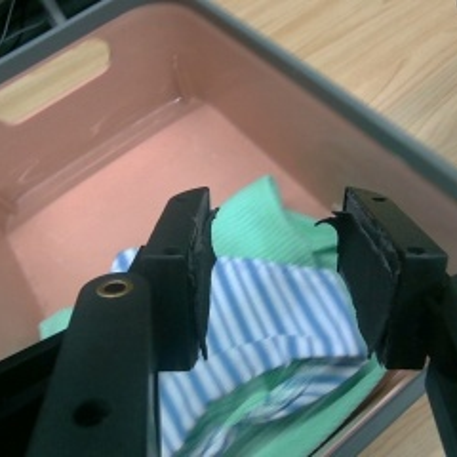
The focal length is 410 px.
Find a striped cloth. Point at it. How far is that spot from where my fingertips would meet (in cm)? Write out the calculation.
Where the fingertips would meet: pixel (284, 236), depth ≈ 11.2 cm
Striped cloth: pixel (282, 318), depth ≈ 20.3 cm
Forward = object depth - fingertip depth = 20.3 - 11.2 = 9.1 cm
Right of the fingertips ≈ 0.7 cm
Down from the fingertips ≈ 4.2 cm
Straight-line distance = sqrt(forward^2 + right^2 + down^2) = sqrt(9.1^2 + 0.7^2 + 4.2^2) = 10.0 cm
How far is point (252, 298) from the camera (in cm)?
21.0
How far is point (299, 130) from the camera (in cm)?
23.0
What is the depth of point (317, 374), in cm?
19.2
